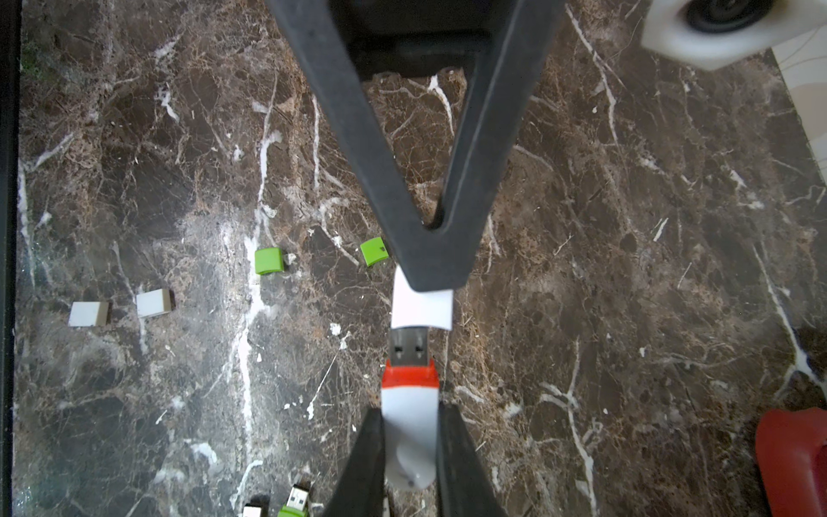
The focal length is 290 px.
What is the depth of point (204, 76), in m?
0.246
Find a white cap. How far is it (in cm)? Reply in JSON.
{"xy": [421, 309], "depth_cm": 8.2}
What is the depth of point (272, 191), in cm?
23.5
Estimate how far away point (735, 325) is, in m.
0.253
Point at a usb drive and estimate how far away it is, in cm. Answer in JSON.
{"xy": [409, 385], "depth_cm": 8.7}
